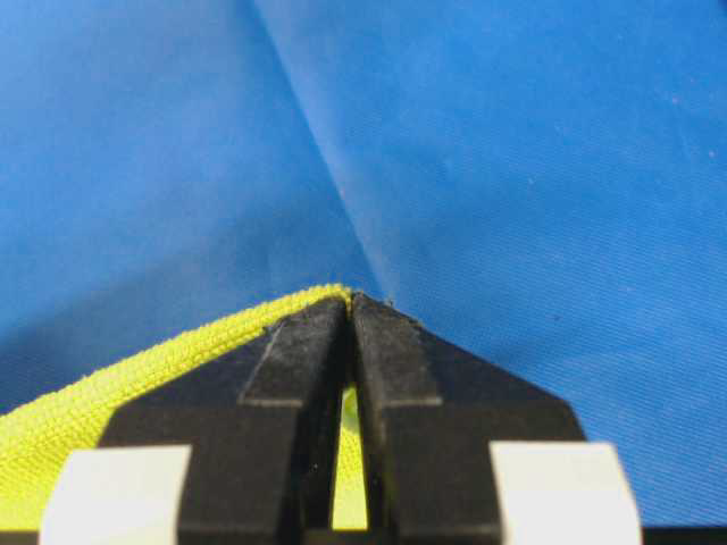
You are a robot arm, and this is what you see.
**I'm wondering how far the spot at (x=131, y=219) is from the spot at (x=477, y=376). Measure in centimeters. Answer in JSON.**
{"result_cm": 19.4}

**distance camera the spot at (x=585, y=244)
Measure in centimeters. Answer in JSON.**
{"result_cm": 25.7}

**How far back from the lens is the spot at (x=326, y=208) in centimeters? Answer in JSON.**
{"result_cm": 26.2}

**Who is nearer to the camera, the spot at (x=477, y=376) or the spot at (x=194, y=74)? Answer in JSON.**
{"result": "spot at (x=477, y=376)"}

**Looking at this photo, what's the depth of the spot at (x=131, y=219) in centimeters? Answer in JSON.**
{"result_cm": 26.2}

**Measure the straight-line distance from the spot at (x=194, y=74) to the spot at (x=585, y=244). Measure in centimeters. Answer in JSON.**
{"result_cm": 15.7}

